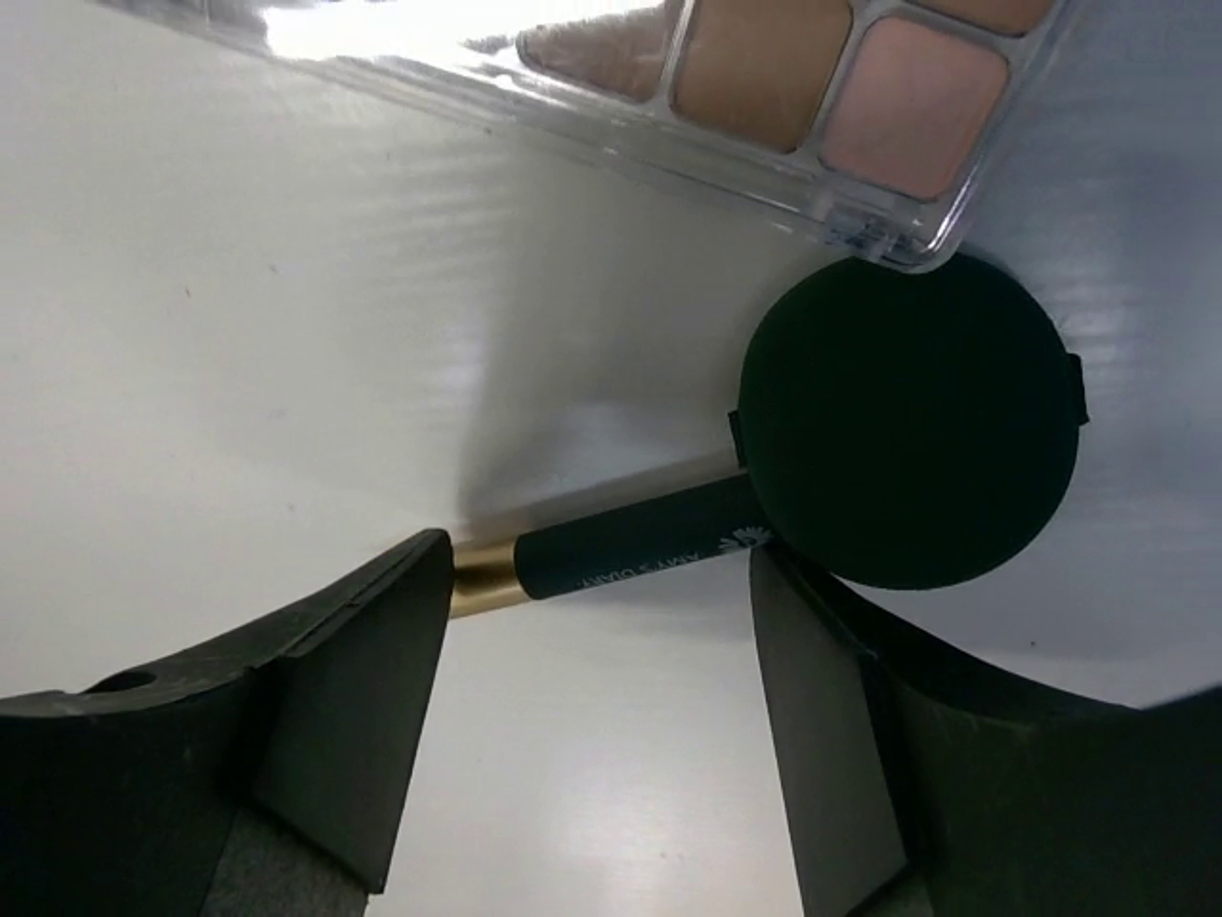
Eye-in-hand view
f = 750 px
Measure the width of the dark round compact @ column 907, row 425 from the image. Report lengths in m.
0.054 m
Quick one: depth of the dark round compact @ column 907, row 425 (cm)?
The camera is 11.6 cm from the dark round compact @ column 907, row 425.
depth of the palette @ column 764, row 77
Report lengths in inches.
Looks like 3.8 in.
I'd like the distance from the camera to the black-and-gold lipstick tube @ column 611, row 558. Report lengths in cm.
Depth: 14.4 cm.
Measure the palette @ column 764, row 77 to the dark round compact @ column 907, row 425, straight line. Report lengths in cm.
It comes to 5.5 cm.
